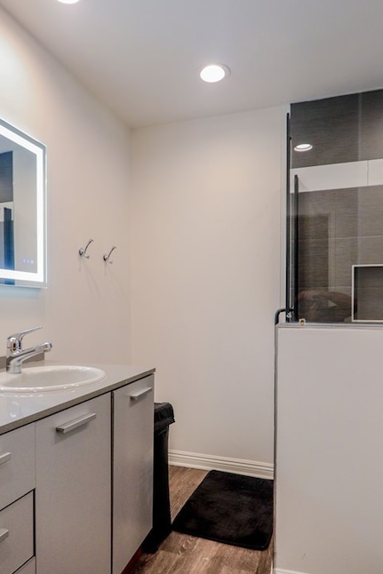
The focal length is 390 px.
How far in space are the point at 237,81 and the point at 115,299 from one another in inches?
63.1

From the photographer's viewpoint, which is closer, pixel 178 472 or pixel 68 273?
pixel 68 273

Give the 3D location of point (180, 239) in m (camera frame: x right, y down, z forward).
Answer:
(-0.09, -0.35, 3.00)

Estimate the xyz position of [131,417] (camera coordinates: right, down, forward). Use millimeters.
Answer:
(-248, 540, 1579)

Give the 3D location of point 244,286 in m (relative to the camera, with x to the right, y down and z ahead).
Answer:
(0.37, 0.01, 2.83)

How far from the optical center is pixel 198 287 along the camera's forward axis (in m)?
2.94

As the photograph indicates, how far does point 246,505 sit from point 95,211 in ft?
6.69

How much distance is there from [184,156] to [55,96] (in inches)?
42.6

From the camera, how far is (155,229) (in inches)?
120

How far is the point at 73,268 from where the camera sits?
230 centimetres

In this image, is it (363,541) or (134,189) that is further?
(134,189)

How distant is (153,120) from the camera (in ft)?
9.92

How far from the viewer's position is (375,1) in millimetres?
1926

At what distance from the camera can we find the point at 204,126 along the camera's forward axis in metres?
2.99

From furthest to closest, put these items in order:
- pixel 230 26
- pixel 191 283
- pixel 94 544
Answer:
pixel 191 283
pixel 230 26
pixel 94 544

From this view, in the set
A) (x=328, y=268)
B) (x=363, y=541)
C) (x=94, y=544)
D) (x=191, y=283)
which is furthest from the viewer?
(x=191, y=283)

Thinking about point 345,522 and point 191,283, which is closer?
point 345,522

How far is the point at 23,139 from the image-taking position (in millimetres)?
1871

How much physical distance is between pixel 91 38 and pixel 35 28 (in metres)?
0.27

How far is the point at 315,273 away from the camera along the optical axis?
8.01ft

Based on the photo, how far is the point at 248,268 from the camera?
2.83 meters

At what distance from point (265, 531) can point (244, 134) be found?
2511 mm

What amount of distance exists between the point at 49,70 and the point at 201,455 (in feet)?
8.64
